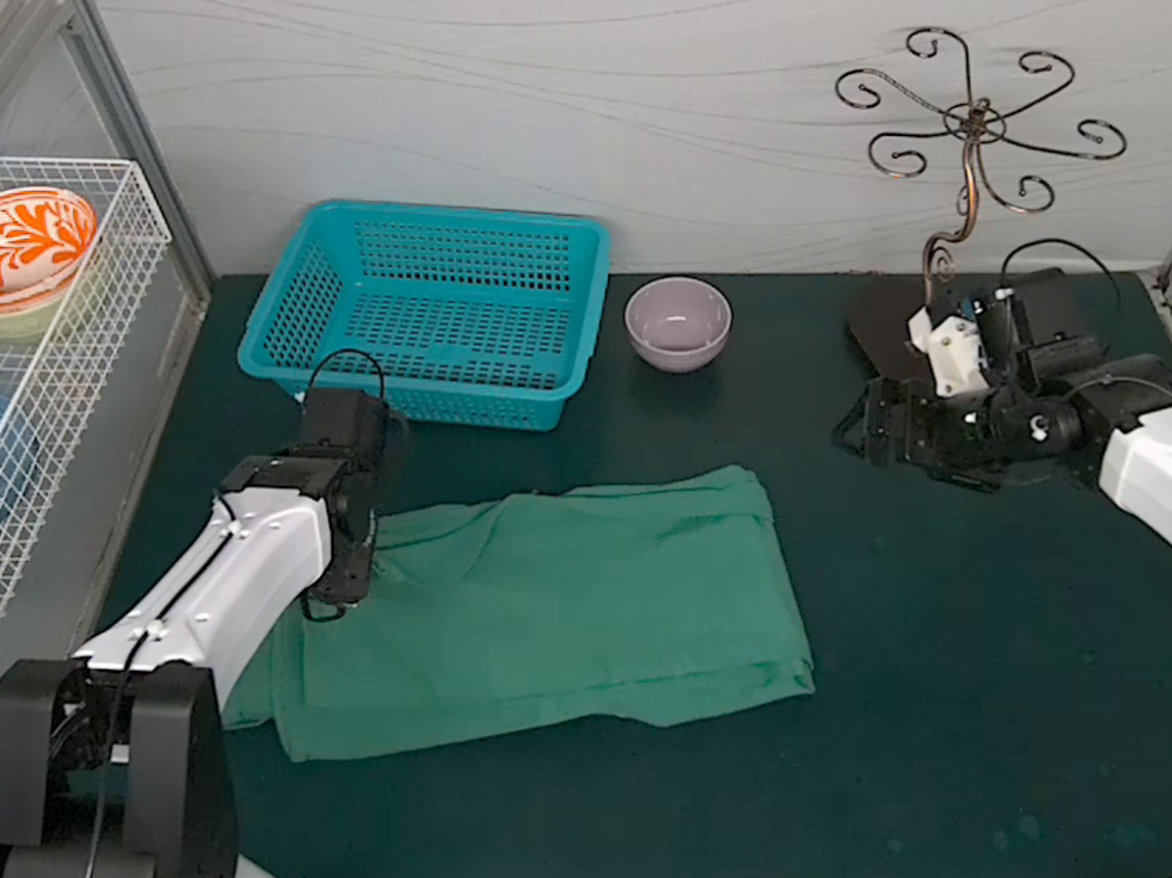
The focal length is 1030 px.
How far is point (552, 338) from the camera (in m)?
1.176
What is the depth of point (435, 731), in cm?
86.1
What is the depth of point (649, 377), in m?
1.157
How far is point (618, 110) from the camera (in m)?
1.110
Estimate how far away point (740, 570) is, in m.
0.955
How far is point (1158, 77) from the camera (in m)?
1.065
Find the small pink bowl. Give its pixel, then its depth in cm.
(677, 323), 114.5 cm
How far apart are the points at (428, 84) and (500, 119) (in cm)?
8.2
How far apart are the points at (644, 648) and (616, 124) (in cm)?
55.5
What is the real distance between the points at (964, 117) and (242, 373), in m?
0.730
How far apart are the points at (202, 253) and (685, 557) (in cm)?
69.3
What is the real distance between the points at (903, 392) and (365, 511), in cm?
39.6
